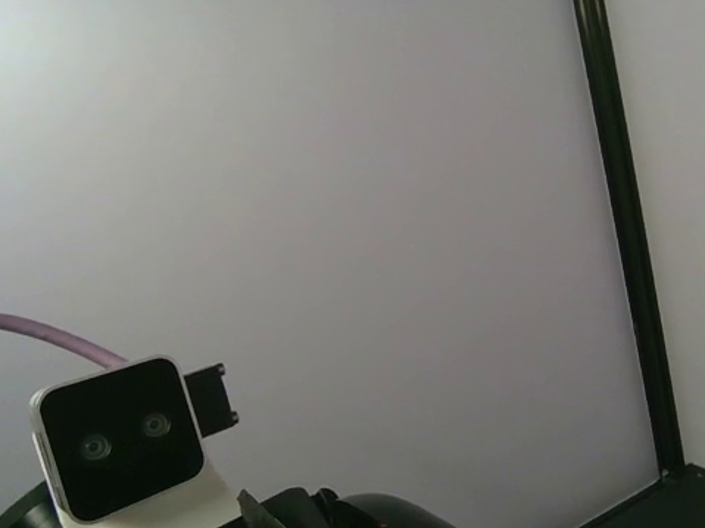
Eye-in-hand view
Does the camera see point 685,183 at a greater distance than point 39,524? Write 1 for yes and 0 for no. 1
Point 646,365 is it farther from camera than point 5,441? Write 1 for yes and 0 for no. 1
So how far is point 646,365 from point 39,524 (centimetres)? A rough figure will do. Tell me briefly. Approximately 86 cm.
